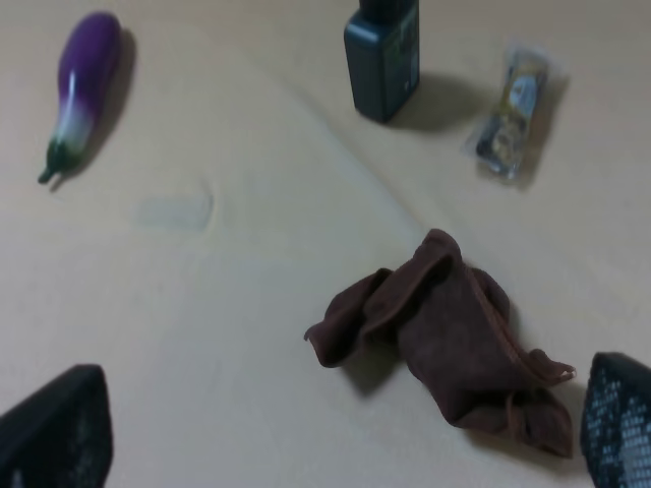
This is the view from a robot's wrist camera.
Query: Now determine: point (268, 425) or point (451, 36), which is farther from the camera?
Result: point (451, 36)
Query: Now determine: point (161, 318) or point (269, 76), which is farther from the camera?
Result: point (269, 76)
Query: How far off is point (393, 102) from whoever took this picture (cm)?
Result: 55.9
Query: What's the range from the camera to point (99, 180) (cm)?
Result: 58.9
Query: What's the camera's distance to point (581, 47) (cm)?
Result: 58.0
Query: Now find how far point (161, 318) is from point (451, 36). Give it in cm.
Result: 38.1
Query: how far is point (99, 180) from point (581, 47) in real life
Give it in cm.
Result: 46.7
Query: Q: distance between point (393, 102) and point (268, 425) (cm)?
Result: 29.8
